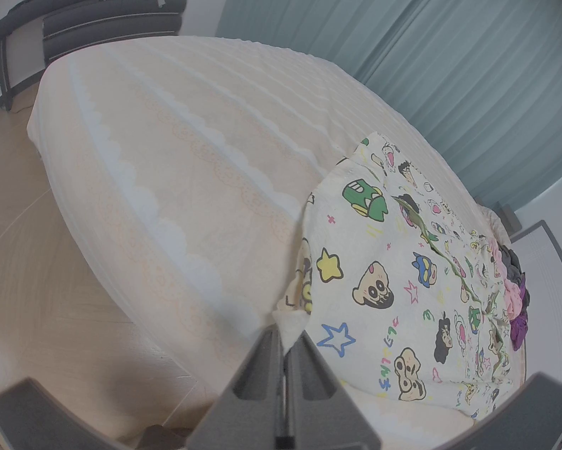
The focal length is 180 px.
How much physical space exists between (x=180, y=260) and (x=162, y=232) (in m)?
0.020

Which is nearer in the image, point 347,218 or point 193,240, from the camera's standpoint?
point 193,240

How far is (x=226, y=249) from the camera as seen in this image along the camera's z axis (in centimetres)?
10.5

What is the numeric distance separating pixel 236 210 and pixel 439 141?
65.20 inches

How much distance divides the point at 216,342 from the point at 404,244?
0.626 ft

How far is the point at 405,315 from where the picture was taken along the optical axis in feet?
0.415

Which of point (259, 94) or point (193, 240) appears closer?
point (193, 240)

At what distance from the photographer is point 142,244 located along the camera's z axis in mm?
91

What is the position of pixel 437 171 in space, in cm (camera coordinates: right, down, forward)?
(59.9, -21.0, 56.0)

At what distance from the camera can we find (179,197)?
0.355 feet

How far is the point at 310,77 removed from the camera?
425mm

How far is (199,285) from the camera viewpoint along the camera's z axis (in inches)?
3.62

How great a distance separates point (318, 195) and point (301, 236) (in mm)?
41

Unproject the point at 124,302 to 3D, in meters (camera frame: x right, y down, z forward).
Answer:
(-0.104, 0.051, 0.094)

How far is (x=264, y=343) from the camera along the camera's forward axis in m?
0.067

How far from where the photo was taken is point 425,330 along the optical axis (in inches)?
4.97

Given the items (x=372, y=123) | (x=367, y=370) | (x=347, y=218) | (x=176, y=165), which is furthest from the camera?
(x=372, y=123)

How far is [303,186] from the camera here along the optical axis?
0.160 meters

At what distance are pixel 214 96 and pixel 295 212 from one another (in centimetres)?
17.7

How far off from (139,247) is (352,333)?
0.140 m

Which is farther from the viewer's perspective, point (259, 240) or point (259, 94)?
point (259, 94)

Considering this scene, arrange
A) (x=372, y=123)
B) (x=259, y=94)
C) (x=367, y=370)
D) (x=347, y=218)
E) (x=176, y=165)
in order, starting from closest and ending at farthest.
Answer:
(x=367, y=370) → (x=176, y=165) → (x=347, y=218) → (x=259, y=94) → (x=372, y=123)

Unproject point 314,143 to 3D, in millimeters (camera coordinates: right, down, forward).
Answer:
(41, -100, 214)
